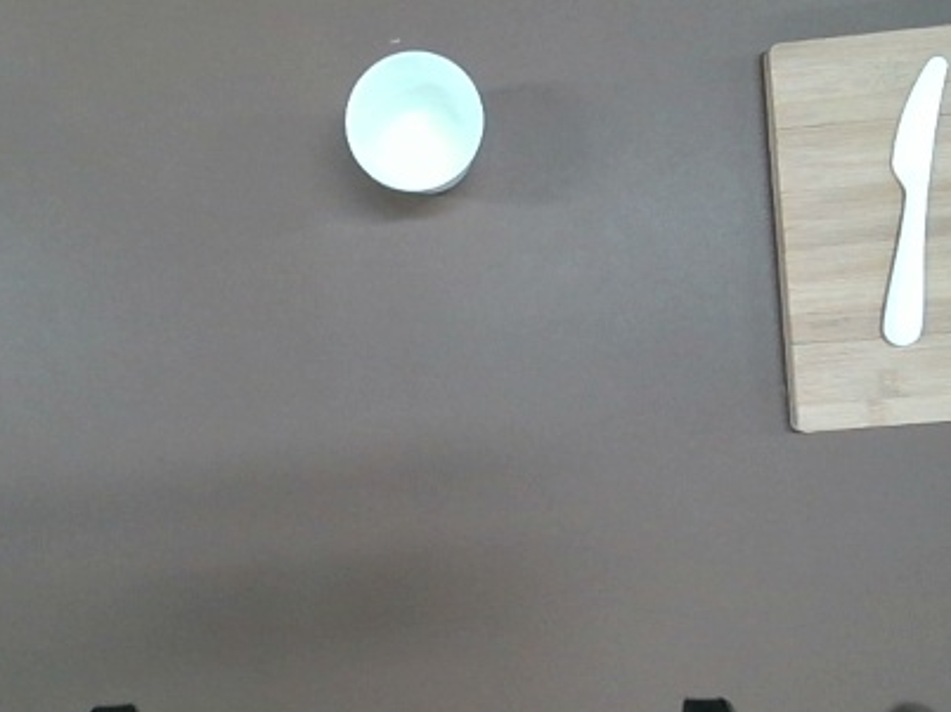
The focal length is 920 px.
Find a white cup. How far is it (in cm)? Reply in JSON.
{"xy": [415, 117], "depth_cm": 56.1}
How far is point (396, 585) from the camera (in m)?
0.60
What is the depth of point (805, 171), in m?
0.56
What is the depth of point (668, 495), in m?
0.59
